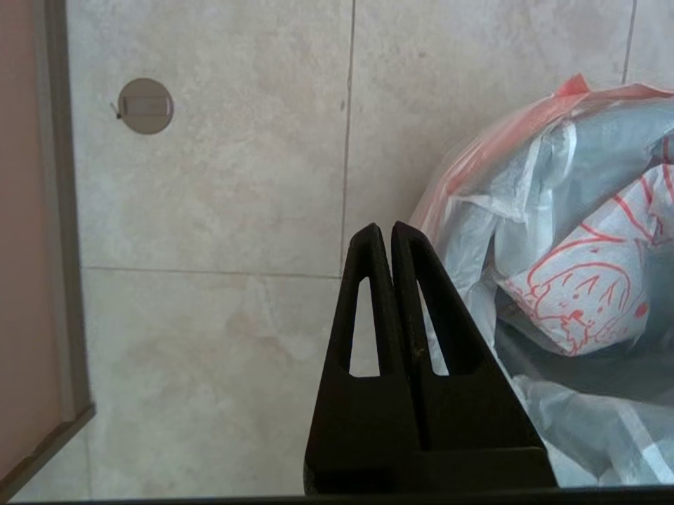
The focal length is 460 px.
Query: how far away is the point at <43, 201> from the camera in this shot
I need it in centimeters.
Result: 47.8
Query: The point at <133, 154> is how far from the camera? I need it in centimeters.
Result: 52.1
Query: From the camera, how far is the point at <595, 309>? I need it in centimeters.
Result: 30.5
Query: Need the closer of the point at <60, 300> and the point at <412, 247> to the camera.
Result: point at <412, 247>
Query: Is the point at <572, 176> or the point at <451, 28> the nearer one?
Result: point at <572, 176>
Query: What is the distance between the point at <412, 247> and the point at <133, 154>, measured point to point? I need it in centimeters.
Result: 47.9
